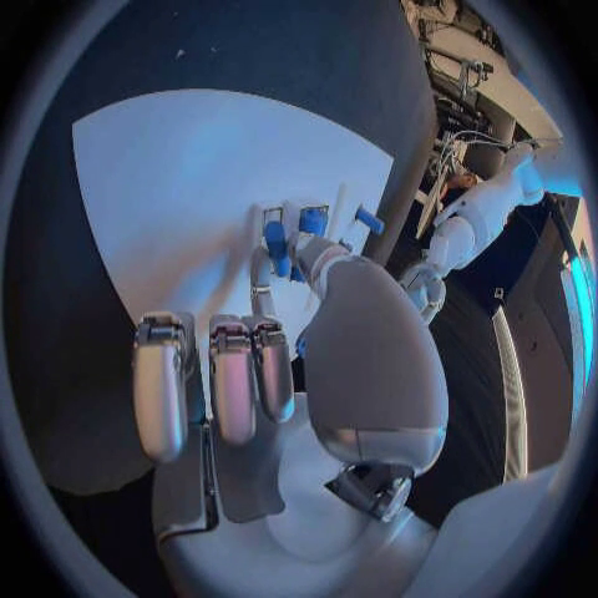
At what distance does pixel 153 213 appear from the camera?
75 millimetres

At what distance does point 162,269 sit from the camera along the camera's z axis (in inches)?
3.75

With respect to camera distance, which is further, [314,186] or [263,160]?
[314,186]

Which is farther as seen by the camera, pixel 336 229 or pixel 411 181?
pixel 411 181

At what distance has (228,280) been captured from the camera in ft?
0.479

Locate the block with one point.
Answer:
(278, 238)

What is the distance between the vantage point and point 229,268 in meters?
0.140

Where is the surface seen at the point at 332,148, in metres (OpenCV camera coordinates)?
(0.038, -0.124, 0.147)

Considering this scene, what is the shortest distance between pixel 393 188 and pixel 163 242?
1.373 feet

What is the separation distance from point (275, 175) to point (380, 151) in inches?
7.93

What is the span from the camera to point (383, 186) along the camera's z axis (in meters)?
0.269

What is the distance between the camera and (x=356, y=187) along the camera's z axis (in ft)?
0.697

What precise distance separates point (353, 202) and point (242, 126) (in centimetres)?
18.5

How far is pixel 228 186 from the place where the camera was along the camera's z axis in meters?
0.103

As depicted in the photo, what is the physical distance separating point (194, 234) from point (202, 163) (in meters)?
0.040

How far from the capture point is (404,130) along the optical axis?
0.729 ft

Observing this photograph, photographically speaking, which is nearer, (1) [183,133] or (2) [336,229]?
(1) [183,133]

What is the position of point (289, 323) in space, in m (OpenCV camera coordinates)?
(-0.010, 0.035, 0.284)
